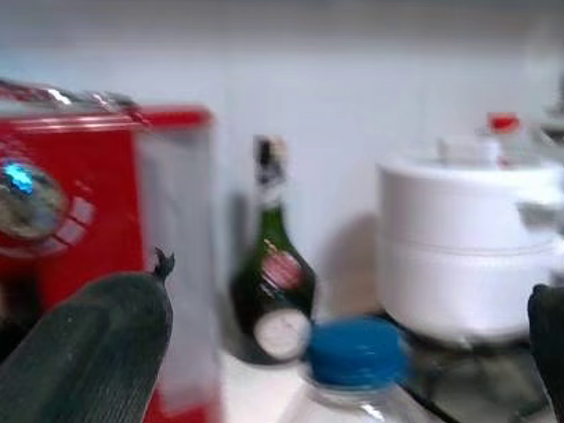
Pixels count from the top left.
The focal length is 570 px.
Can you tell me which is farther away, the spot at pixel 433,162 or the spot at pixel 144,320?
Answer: The spot at pixel 433,162.
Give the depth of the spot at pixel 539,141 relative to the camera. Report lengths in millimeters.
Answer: 756 mm.
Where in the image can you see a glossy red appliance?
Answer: 33,219
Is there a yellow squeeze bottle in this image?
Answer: No.
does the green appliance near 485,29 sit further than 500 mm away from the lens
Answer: I can't answer that: there isn't a green appliance in the photo.
